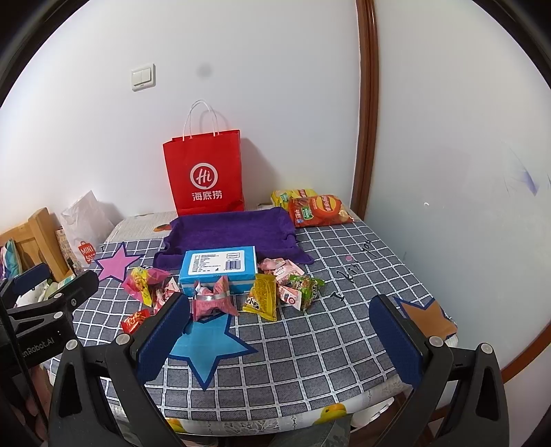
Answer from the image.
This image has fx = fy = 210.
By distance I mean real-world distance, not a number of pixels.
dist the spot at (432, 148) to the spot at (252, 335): 63.6 centimetres
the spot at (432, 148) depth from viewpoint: 44.2 centimetres
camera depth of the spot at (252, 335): 33.0 centimetres
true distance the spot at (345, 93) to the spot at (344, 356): 81.0 centimetres
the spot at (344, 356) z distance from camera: 29.5 centimetres
